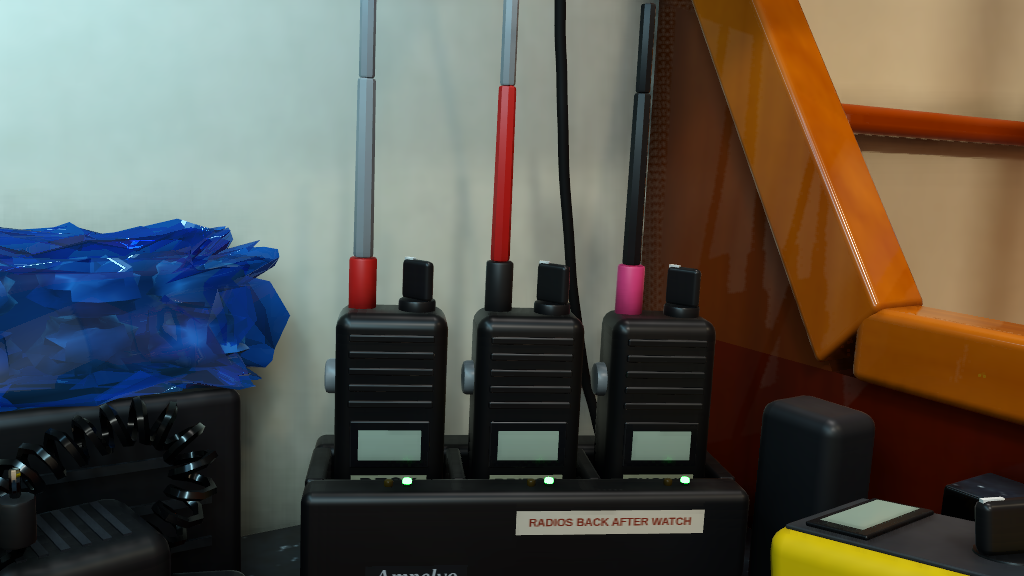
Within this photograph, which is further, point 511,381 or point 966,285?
point 966,285

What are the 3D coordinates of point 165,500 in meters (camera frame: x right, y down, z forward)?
(-0.151, 0.093, 0.392)

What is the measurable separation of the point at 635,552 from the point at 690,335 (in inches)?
3.98

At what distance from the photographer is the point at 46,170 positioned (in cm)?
40.8

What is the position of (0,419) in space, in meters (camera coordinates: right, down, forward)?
(-0.201, 0.052, 0.353)

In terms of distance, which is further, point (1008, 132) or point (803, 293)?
point (1008, 132)

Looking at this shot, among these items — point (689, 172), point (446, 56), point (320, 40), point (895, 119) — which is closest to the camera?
point (320, 40)

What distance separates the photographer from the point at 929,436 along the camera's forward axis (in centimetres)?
44.4

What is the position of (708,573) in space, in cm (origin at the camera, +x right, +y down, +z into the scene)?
(8.9, 13.0, 40.9)

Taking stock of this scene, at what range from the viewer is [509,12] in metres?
0.399

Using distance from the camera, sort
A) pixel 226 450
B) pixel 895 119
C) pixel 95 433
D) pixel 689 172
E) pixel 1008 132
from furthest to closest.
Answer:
pixel 1008 132 > pixel 895 119 > pixel 689 172 > pixel 226 450 > pixel 95 433

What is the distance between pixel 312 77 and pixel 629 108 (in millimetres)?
217

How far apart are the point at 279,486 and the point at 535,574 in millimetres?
169

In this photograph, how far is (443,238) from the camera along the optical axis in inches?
20.75

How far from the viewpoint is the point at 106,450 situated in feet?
1.119

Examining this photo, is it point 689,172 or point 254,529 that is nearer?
point 254,529

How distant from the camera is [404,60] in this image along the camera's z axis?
19.53 inches

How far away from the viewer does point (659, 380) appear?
16.43 inches

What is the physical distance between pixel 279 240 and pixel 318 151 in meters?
0.051

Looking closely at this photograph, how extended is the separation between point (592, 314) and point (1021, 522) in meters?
0.324

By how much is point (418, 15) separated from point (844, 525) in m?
0.337

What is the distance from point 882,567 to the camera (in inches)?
12.30

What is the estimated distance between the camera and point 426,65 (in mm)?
504
